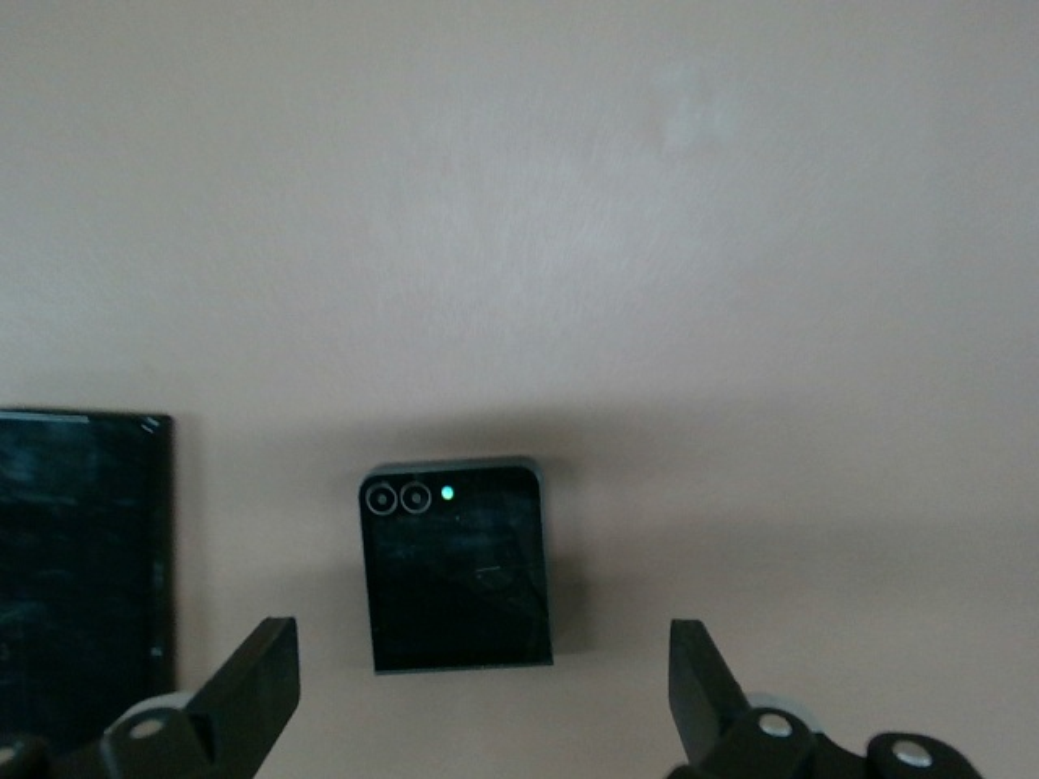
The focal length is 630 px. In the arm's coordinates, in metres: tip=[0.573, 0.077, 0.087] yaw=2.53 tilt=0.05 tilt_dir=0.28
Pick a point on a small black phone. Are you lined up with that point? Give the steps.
Small black phone: at (458, 565)
Going straight down, the gripper lands at: (502, 538)
Error right in the picture ≈ -0.016 m
Error up in the picture ≈ -0.010 m
Picture right, in the arm's axes = (cos(yaw), sin(yaw)) = (cos(2.53), sin(2.53)) = (-0.819, 0.574)
Picture up, in the arm's axes = (-sin(yaw), cos(yaw)) = (-0.574, -0.819)
Move = error right × picture right + error up × picture up = -0.016 × (-0.819, 0.574) + (-0.010) × (-0.574, -0.819) = (0.019, -0.001) m
New position = tip + move = (0.573, 0.077) + (0.019, -0.001) = (0.592, 0.076) m
Distance to move = √(0.019² + (-0.001)²) = 0.019 m
Lined up (within 0.02 m)? 0.019 < 0.02, so yes
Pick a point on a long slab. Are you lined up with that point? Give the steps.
Long slab: at (81, 544)
Going straight down, the gripper lands at: (502, 538)
Error right in the picture ≈ -0.169 m
Error up in the picture ≈ -0.004 m
Picture right, in the arm's axes = (cos(yaw), sin(yaw)) = (cos(2.53), sin(2.53)) = (-0.819, 0.574)
Picture up, in the arm's axes = (-sin(yaw), cos(yaw)) = (-0.574, -0.819)
Move = error right × picture right + error up × picture up = -0.169 × (-0.819, 0.574) + (-0.004) × (-0.574, -0.819) = (0.141, -0.094) m
New position = tip + move = (0.573, 0.077) + (0.141, -0.094) = (0.714, -0.017) m
Distance to move = √(0.141² + (-0.094)²) = 0.169 m
Lined up (within 0.02 m)? 0.169 ≥ 0.02, so no
